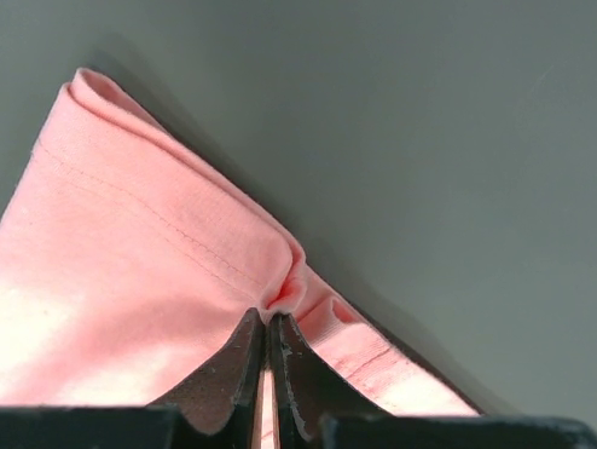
- distance camera the spot at <185, 286>
[mm]
= 157
- How far away from the viewer does the spot at <56, 124> sit? [mm]
= 142
- The spot at <185, 286> and the spot at <455, 353>: distance? [mm]
= 92
- From where this photo was taken, how far away is the spot at <412, 366>? [mm]
= 151
- How much distance separates the camera from the spot at <455, 353>? [mm]
= 155
